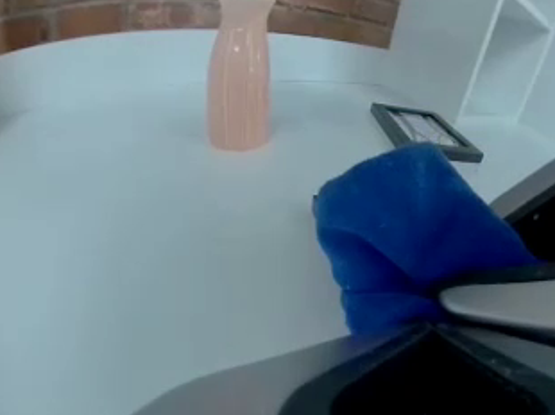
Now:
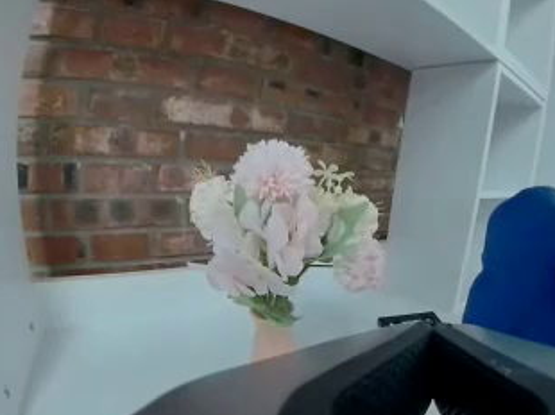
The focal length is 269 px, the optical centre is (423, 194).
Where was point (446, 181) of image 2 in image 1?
out of view
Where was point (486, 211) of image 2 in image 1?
[502, 42]
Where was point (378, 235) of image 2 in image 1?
[380, 42]
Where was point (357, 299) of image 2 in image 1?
[351, 91]
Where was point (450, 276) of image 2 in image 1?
[459, 78]
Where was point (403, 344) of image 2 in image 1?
on the gripper
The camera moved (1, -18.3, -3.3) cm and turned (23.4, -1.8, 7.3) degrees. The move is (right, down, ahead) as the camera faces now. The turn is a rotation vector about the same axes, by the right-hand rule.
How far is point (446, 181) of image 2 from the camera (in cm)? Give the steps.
Match in image 1: out of view, so can't triangulate
Depth by eye ~ 53.8 cm
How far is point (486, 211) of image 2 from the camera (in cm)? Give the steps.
Match in image 1: (502, 42)
Lens distortion: too large to triangulate
Depth by eye ~ 74.2 cm
